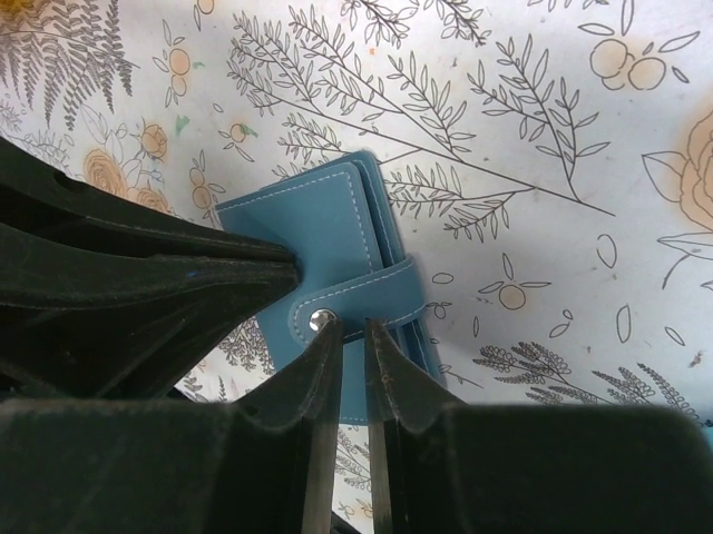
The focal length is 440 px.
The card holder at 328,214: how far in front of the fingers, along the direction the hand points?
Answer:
39 mm
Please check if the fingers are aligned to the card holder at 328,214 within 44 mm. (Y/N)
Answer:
Y
